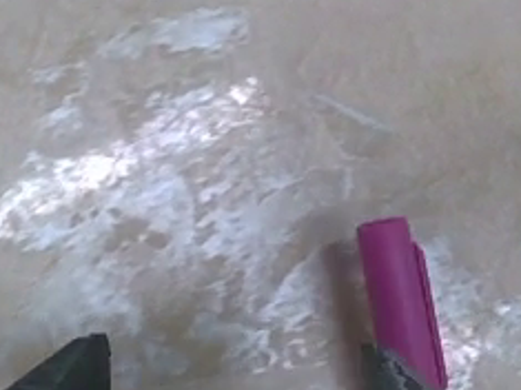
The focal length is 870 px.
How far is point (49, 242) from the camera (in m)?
0.18
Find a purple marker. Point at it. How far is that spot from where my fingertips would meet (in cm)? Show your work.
Where the fingertips would meet: at (232, 365), depth ≈ 14.8 cm
Purple marker: at (395, 271), depth ≈ 17.6 cm
Ahead = object depth - fingertip depth = 17.6 - 14.8 = 2.8 cm
Right of the fingertips ≈ 3.2 cm
Down from the fingertips ≈ -1.4 cm
Straight-line distance = √(ahead² + right² + down²) = √(2.8² + 3.2² + (-1.4)²) = 4.5 cm
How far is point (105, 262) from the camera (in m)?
0.18
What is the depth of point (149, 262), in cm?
18.1
